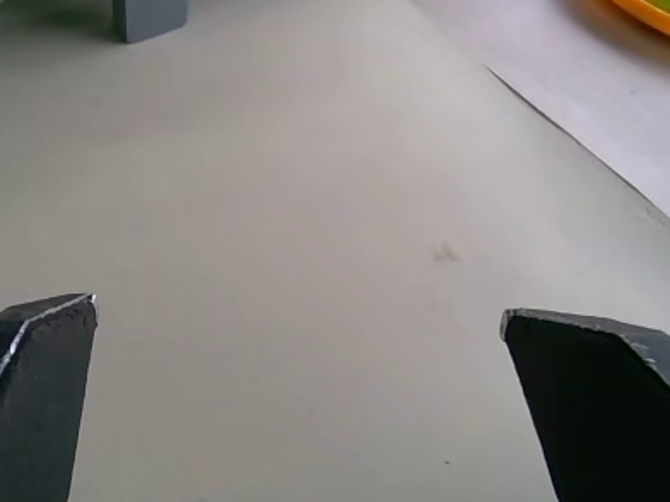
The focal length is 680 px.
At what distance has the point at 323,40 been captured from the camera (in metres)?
0.40

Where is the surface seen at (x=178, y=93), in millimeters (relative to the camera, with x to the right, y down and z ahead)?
(-77, -78, 329)

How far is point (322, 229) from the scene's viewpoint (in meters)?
0.28

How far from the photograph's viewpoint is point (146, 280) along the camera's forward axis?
0.24 m

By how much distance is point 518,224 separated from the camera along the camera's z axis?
30.8 centimetres

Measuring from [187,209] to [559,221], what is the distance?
0.17m

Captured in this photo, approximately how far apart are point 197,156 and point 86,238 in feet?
0.23

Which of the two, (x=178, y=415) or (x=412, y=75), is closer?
(x=178, y=415)

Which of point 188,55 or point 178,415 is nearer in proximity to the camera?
point 178,415

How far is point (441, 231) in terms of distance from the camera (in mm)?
294

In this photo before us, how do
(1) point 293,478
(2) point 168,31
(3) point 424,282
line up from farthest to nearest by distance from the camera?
(2) point 168,31
(3) point 424,282
(1) point 293,478

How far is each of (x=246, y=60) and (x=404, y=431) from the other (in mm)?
228

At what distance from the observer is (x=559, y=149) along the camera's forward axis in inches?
14.12

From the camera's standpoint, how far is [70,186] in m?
0.27

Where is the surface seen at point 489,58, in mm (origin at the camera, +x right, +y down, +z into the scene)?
(89, -113, 415)

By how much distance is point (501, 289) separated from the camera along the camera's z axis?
27.6cm

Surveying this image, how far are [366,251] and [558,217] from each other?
9.7 cm

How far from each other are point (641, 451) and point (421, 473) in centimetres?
13.8

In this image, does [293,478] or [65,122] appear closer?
[293,478]

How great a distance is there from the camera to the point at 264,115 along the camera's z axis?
331 millimetres

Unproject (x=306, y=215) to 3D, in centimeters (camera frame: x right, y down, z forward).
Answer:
(-1.2, -1.5, 28.6)

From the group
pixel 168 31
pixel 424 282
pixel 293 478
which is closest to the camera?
pixel 293 478

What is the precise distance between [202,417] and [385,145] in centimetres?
17.6
